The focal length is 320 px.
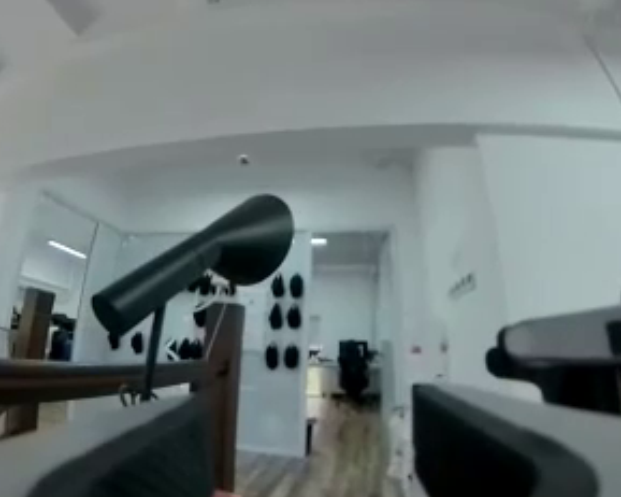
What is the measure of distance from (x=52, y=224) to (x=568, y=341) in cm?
458.4

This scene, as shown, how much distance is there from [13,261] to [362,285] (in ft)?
14.967

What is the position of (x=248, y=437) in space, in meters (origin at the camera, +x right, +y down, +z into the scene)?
(-0.679, 2.106, 3.304)

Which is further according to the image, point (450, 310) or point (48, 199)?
point (48, 199)

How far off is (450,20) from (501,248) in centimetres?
170.8

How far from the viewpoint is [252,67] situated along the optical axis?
2.017 metres

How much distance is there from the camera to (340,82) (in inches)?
72.90

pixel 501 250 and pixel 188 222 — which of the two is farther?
pixel 188 222

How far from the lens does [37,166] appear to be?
2.176 meters

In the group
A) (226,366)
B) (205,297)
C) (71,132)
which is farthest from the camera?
(205,297)

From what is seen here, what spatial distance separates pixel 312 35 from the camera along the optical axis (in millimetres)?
2040

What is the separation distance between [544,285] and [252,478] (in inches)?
107.51

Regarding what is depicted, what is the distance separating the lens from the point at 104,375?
70.7 cm

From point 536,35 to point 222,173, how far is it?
3.700m

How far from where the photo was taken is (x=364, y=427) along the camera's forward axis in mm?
4506

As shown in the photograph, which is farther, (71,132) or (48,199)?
(48,199)

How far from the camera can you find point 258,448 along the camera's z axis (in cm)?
326.4

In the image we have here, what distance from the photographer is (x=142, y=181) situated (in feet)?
13.970

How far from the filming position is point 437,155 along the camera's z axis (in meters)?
2.758

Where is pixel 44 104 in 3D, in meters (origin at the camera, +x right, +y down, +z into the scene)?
(-2.557, -1.353, 2.401)

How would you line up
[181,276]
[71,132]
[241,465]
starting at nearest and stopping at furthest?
[181,276] < [71,132] < [241,465]

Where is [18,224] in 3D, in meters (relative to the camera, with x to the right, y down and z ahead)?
(-2.993, -0.205, 2.642)

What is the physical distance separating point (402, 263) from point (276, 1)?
2.954m
